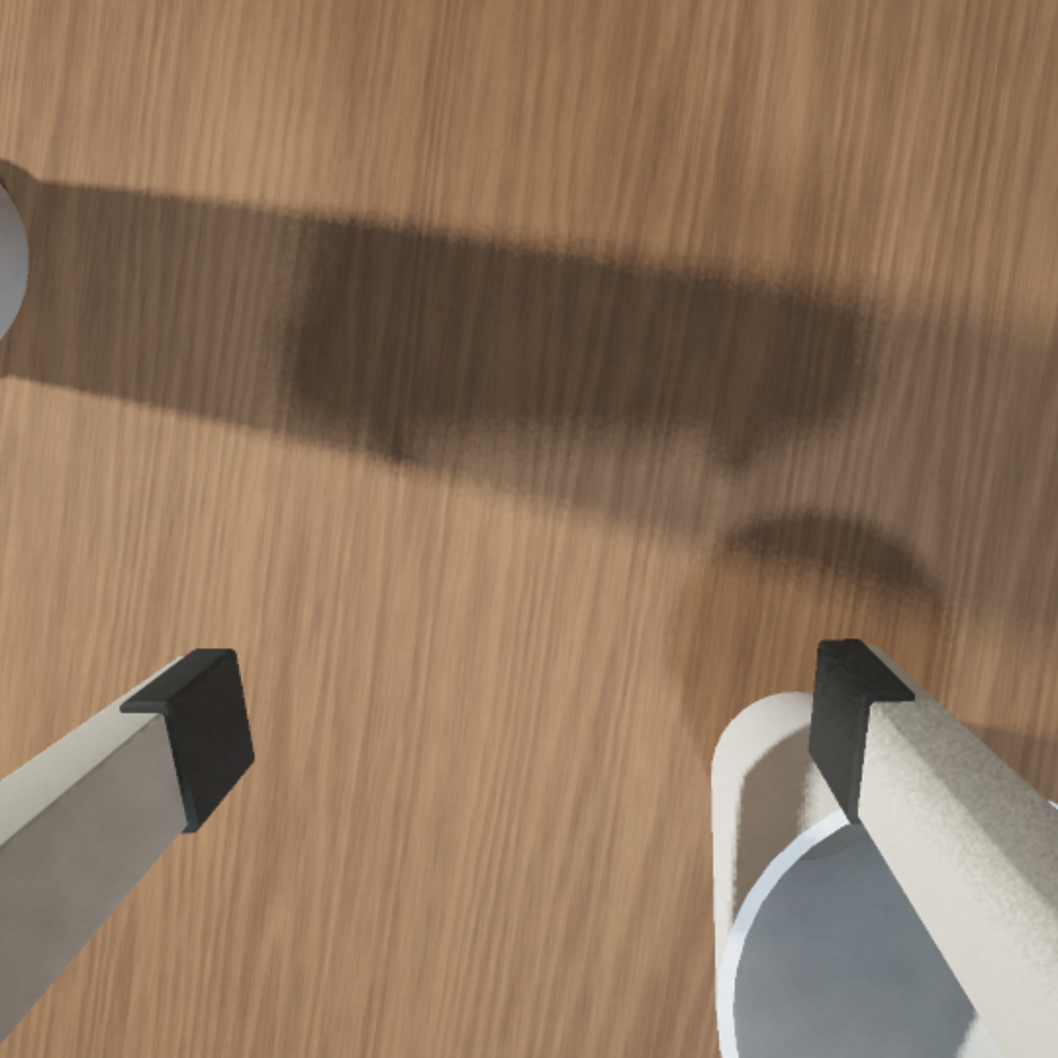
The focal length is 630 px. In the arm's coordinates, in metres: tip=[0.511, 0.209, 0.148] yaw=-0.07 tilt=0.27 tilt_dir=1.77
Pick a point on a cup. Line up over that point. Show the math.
Cup: at (825, 913)
Spot straight below the gripper: (582, 605)
Gap right in the image ≈ 0.078 m
Gap up in the image ≈ -0.094 m
Image right, in the arm's axes = (cos(yaw), sin(yaw)) = (cos(-0.07), sin(-0.07)) = (0.998, -0.070)
Image up, in the arm's axes = (-sin(yaw), cos(yaw)) = (0.070, 0.998)
Move = gap right * image right + gap up * image up = 0.078 * (0.998, -0.070) + (-0.094) * (0.070, 0.998) = (0.071, -0.099) m
Target = tip + move = (0.511, 0.209) + (0.071, -0.099) = (0.582, 0.110) m
Distance to move = sqrt(0.071^2 + (-0.099)^2) = 0.122 m
Lined up already (within 0.02 m)? 0.122 >= 0.02, so no
